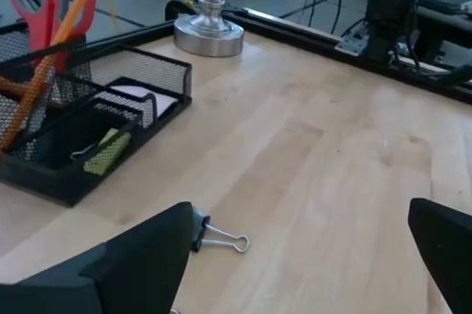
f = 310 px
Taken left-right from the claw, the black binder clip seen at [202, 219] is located 7 centimeters to the left.
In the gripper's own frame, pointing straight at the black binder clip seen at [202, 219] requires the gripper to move down.
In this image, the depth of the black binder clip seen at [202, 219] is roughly 26 centimeters.
